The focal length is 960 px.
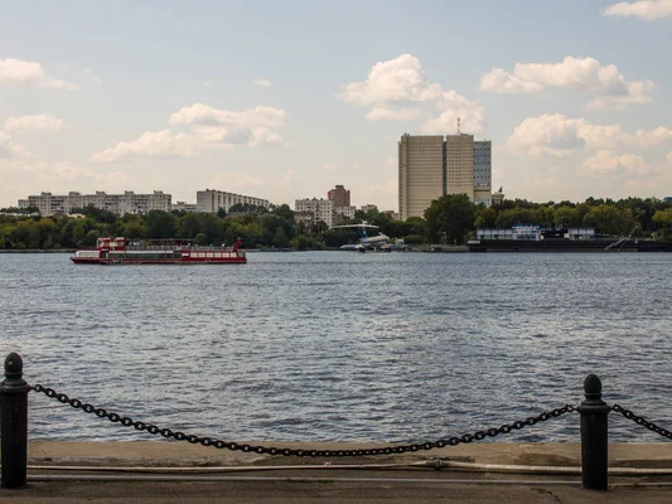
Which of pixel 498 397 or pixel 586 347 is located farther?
pixel 586 347

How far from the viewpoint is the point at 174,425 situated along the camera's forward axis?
20.9m

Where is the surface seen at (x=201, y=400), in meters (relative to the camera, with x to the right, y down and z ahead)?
(-3.41, 3.74, 24.15)

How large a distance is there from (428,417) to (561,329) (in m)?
24.8

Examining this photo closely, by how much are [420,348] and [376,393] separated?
11.7 metres

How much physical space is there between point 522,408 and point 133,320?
32102 mm

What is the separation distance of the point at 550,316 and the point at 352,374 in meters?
26.5

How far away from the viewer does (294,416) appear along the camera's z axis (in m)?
21.9

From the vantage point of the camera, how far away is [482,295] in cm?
7421

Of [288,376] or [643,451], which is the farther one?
[288,376]

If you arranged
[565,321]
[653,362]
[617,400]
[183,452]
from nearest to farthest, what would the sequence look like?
[183,452]
[617,400]
[653,362]
[565,321]

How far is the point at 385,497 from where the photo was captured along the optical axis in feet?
28.8

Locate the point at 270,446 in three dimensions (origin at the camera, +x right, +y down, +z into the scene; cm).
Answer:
(-75, 222, 1089)

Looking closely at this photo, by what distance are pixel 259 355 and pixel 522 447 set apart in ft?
79.8

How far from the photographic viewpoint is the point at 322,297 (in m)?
71.2

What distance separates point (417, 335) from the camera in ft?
137

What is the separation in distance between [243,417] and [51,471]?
12.2m

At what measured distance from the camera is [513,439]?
19457 millimetres

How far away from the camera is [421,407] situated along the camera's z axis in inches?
908

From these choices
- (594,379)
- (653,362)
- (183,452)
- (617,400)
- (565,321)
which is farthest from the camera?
(565,321)

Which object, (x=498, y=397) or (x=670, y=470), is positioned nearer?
(x=670, y=470)

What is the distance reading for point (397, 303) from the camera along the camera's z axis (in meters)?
65.2

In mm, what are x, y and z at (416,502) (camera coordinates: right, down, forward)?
(727, 2254, 8607)
